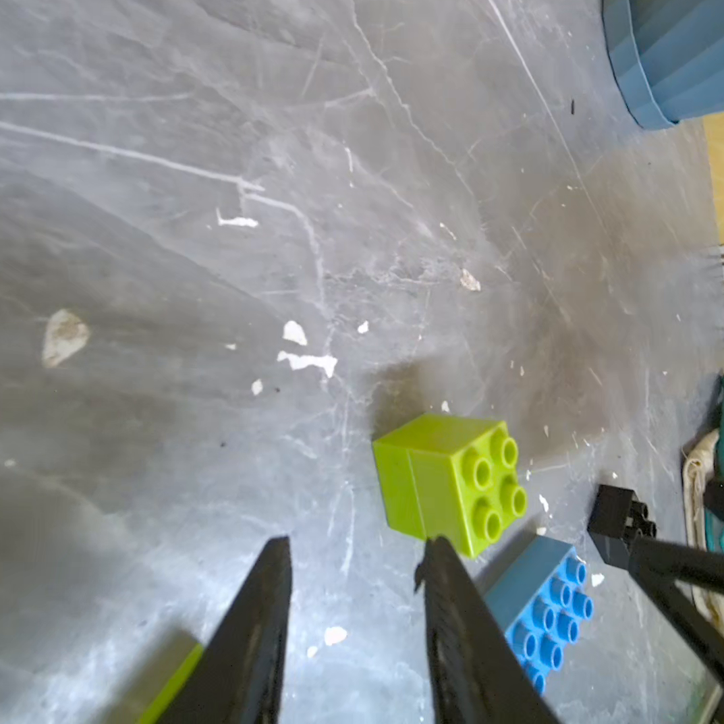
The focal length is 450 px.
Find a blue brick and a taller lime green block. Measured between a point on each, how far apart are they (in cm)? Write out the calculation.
Blue brick: pixel (539, 604), depth ≈ 19.3 cm
Taller lime green block: pixel (444, 463), depth ≈ 14.0 cm
Difference in the image plane ≈ 9.0 cm
Depth difference = 19.3 − 14.0 = 5.3 cm
Total distance = √(difference in the image plane² + depth difference²) = √(9.0² + 5.3²) = 10.4 cm
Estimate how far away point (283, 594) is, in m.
0.084
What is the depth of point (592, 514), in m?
0.270
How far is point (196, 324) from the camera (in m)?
0.132
